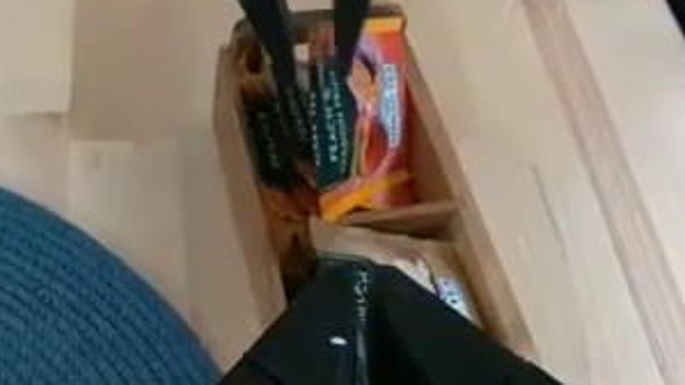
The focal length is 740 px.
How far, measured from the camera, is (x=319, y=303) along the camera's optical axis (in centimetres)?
9.0

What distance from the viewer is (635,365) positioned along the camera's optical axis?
12.33 inches

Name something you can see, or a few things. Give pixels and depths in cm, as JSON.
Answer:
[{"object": "orange sachets", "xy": [337, 131], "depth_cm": 26.0}]

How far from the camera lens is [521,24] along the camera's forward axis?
0.402 meters

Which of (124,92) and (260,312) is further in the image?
(124,92)

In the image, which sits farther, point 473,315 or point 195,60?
point 195,60

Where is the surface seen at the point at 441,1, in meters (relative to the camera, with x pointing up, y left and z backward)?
(0.102, -0.052, -0.397)

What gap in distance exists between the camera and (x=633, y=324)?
0.322m

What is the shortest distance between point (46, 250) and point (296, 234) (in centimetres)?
10.4

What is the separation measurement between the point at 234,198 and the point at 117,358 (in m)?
0.078

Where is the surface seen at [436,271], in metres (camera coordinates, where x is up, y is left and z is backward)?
(-0.027, -0.032, -0.262)

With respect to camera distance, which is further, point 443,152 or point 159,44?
point 159,44

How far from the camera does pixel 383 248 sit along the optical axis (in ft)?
0.820

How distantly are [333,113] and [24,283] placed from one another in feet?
0.433

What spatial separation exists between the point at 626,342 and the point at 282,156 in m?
0.167

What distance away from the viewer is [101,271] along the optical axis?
0.279 meters

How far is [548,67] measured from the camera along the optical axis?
1.276ft

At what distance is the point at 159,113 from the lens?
323mm
